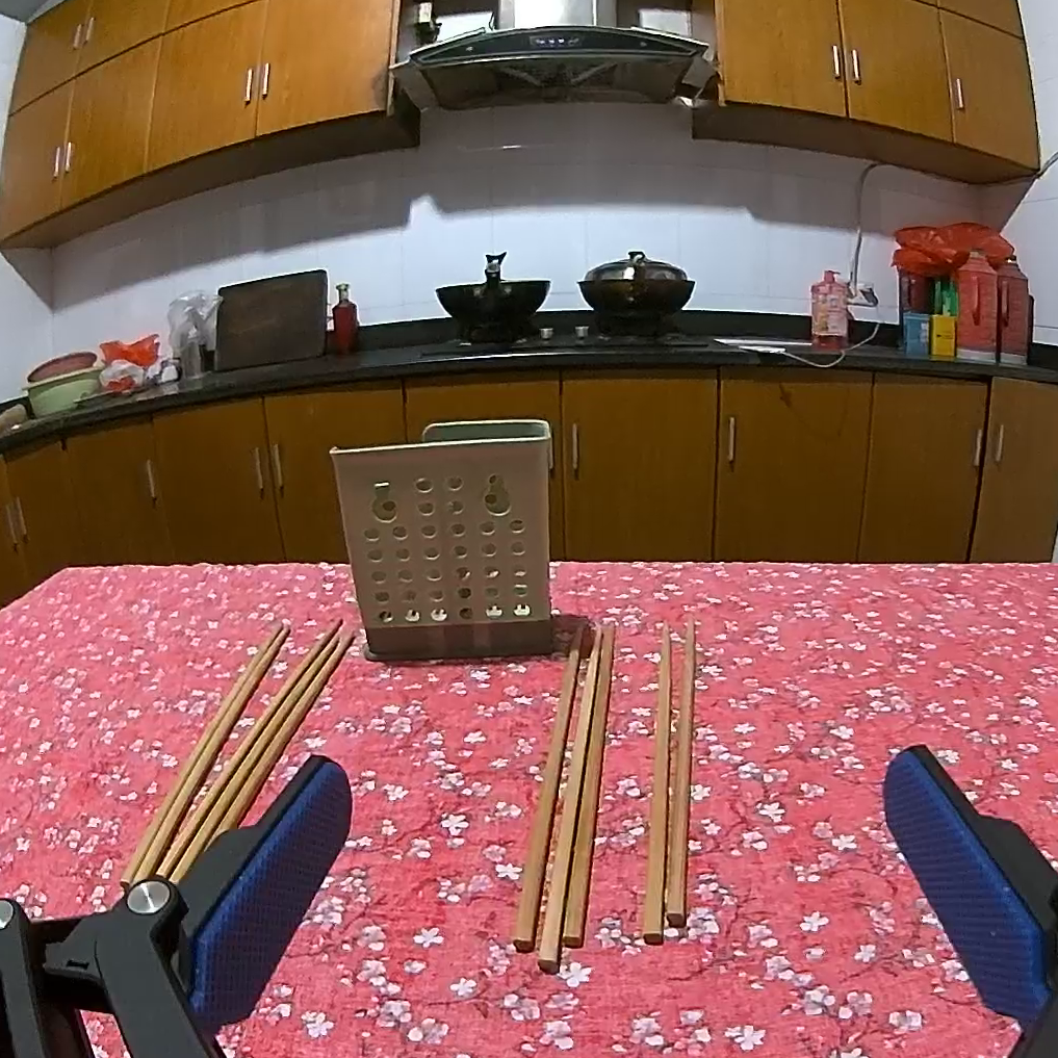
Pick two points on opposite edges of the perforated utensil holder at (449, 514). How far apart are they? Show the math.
Physical size ≈ 12.9 cm
Edges: (347, 543), (548, 537)
Size in pixels = √((548 - 347)² + (543 - 537)²) = 201 px
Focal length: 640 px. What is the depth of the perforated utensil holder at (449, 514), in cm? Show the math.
Depth = focal length × physical size / size in pixels = 640 × 12.9 / 201 = 41.1 cm
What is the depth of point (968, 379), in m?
1.544
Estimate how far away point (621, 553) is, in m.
1.653
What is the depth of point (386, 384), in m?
1.437
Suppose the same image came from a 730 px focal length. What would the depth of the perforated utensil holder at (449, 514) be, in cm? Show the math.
Depth = focal length × physical size / size in pixels = 730 × 12.9 / 201 = 46.9 cm
